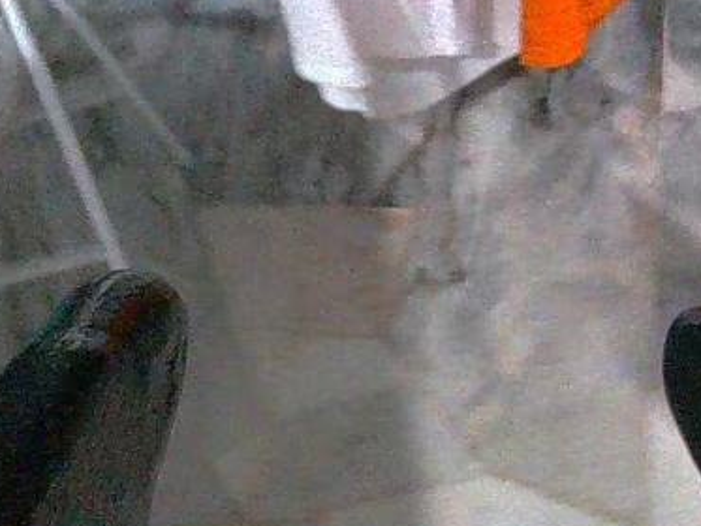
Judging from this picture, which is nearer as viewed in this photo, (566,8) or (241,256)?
(566,8)

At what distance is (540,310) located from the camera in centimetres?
84.5

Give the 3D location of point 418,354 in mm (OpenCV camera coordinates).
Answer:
(75, 104, 857)

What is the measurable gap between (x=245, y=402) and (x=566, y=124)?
1.781 feet

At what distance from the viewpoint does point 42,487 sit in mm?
61

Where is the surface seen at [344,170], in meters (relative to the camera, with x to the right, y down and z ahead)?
(-0.009, -0.127, 1.058)

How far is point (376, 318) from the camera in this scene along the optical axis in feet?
2.95

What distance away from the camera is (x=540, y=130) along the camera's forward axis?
3.290 feet

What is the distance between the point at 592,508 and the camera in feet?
2.33

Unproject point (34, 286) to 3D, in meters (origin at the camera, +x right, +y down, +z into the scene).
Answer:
(-0.441, 0.034, 1.077)

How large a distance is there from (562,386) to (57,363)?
767 mm

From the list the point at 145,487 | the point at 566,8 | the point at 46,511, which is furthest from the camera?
the point at 566,8

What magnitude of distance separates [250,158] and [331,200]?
0.17 meters

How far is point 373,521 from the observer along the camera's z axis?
2.527 feet

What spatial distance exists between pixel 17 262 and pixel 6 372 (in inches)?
45.22

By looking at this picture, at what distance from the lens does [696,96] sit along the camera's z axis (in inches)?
37.83

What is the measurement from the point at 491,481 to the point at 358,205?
41.3 centimetres

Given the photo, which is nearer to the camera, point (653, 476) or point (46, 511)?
point (46, 511)

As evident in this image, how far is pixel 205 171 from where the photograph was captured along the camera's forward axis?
1.14 metres

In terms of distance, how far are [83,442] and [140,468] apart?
0.054 feet

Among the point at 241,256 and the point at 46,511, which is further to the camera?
the point at 241,256

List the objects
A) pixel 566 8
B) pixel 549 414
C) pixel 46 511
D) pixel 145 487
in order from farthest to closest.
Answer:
1. pixel 549 414
2. pixel 566 8
3. pixel 145 487
4. pixel 46 511

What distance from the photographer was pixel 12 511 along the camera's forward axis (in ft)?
0.19
